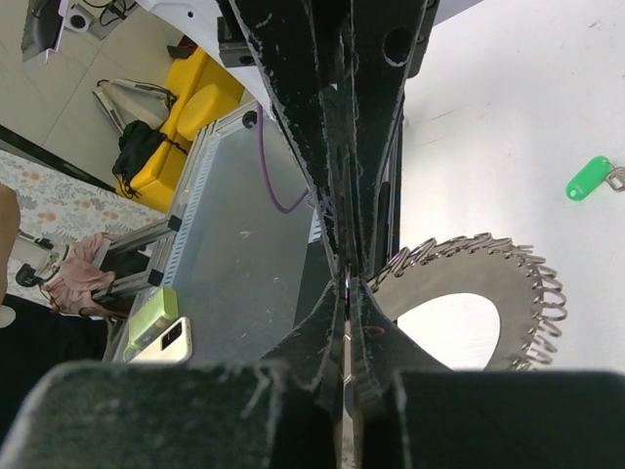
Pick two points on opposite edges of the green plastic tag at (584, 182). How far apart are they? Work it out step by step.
Real size ≈ 4.8 cm
Endpoints: (569, 198), (607, 159)
Size in pixels = √((607 − 569)² + (198 − 159)²) = 54 px
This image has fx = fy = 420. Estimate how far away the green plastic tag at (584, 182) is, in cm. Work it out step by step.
Distance = focal length × real size / size in pixels = 420 × 4.8 / 54 = 37.3 cm
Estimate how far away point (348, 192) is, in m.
0.13
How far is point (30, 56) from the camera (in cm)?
70.8
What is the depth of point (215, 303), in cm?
67.5
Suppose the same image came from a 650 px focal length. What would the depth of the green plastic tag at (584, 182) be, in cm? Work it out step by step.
Distance = focal length × real size / size in pixels = 650 × 4.8 / 54 = 57.8 cm
